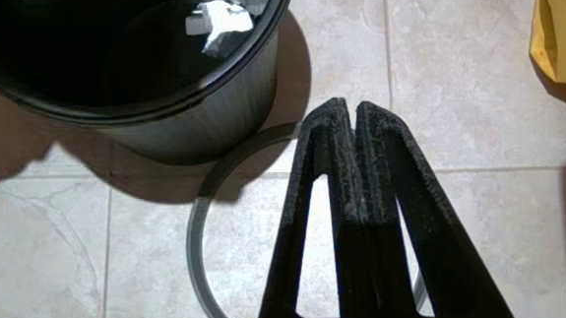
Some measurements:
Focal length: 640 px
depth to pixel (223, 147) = 64.6cm
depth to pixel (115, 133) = 48.2cm
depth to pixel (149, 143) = 55.2cm
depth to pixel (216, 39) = 70.6cm
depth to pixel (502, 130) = 67.7cm
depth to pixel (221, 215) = 67.3cm
